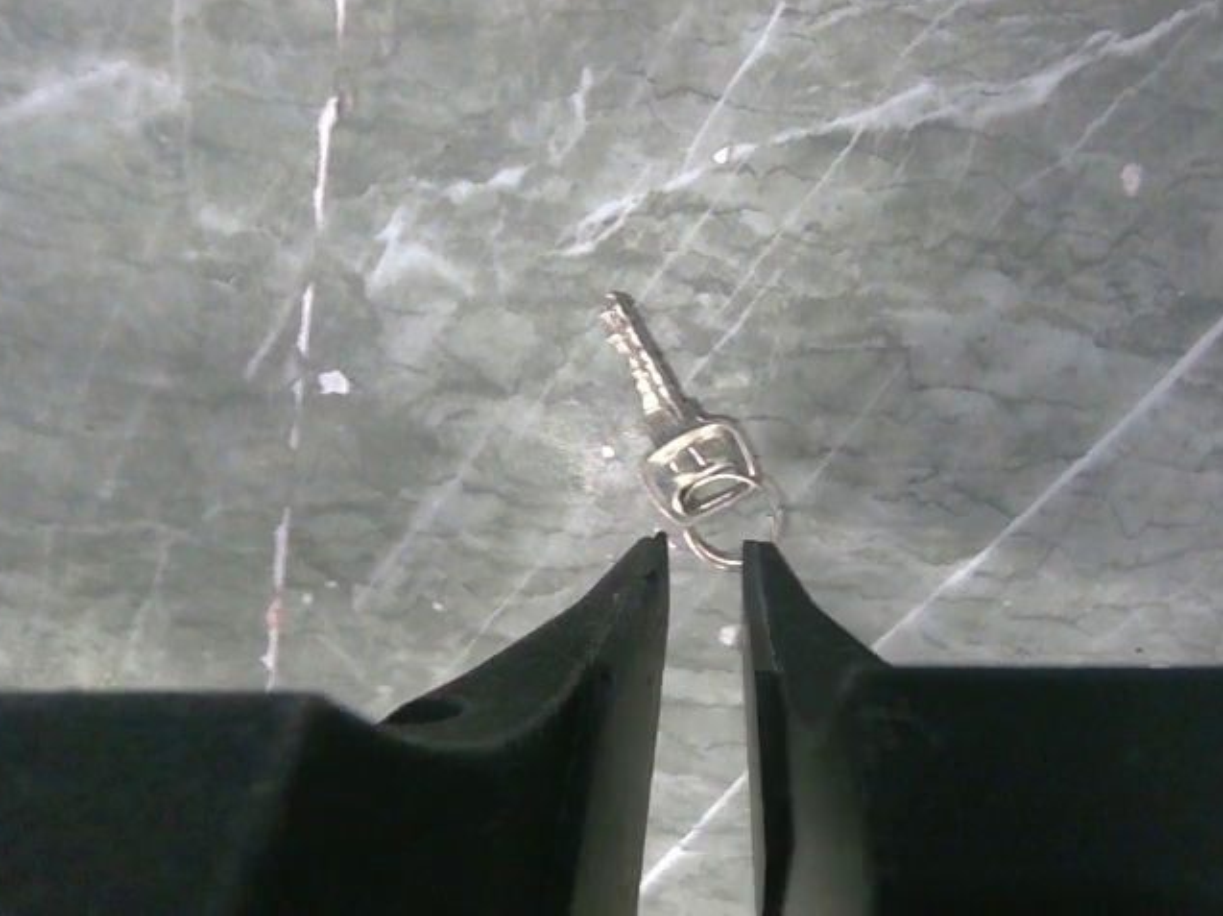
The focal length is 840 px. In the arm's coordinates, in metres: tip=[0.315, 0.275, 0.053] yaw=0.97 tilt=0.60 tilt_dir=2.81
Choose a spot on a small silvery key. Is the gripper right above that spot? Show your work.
Small silvery key: at (697, 473)
Where the gripper would land: (747, 481)
Offset right in the image ≈ -0.011 m
Offset up in the image ≈ 0.001 m
Image right, in the arm's axes = (cos(yaw), sin(yaw)) = (cos(0.97), sin(0.97)) = (0.565, 0.825)
Image up, in the arm's axes = (-sin(yaw), cos(yaw)) = (-0.825, 0.565)
Move = offset right * image right + offset up * image up = -0.011 * (0.565, 0.825) + 0.001 * (-0.825, 0.565) = (-0.007, -0.009) m
New position = tip + move = (0.315, 0.275) + (-0.007, -0.009) = (0.308, 0.266) m
Length of the move = sqrt((-0.007)^2 + (-0.009)^2) = 0.011 m
Lined up (within 0.02 m)? 0.011 < 0.02, so yes
